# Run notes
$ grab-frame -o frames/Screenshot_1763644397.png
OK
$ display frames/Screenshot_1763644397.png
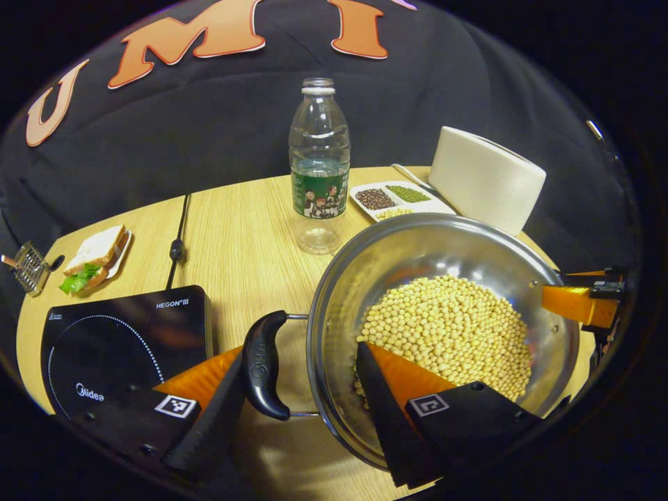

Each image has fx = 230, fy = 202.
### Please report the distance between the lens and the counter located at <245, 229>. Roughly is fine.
12 inches

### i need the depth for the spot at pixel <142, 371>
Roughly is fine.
4 inches

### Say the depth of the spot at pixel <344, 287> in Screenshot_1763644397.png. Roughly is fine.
7 inches

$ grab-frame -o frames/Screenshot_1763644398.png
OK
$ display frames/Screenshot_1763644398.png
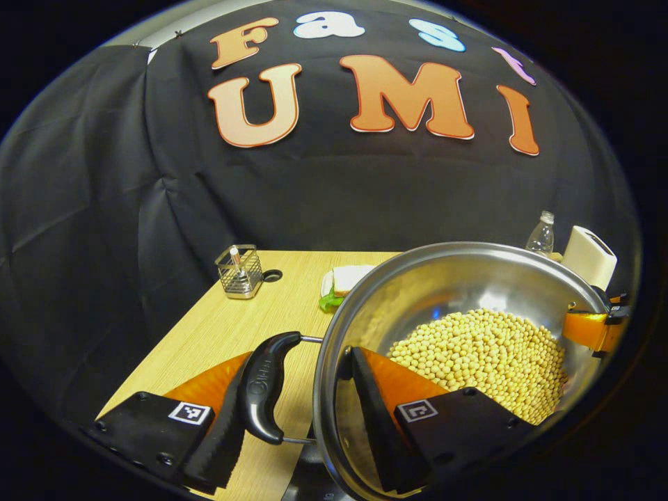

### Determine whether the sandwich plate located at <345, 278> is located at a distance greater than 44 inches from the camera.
No

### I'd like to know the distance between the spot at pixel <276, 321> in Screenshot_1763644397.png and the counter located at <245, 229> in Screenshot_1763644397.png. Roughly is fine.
8 inches

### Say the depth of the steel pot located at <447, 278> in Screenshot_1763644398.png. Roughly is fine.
8 inches

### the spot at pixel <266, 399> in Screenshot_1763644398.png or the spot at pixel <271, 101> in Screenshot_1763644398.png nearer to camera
The spot at pixel <266, 399> in Screenshot_1763644398.png

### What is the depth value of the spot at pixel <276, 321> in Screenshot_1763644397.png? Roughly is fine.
5 inches

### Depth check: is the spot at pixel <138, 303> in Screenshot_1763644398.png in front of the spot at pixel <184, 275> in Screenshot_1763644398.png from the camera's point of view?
Yes

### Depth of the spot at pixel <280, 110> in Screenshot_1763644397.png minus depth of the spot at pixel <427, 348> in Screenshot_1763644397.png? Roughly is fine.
7 inches

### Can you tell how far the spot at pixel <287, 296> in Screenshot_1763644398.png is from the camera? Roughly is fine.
18 inches

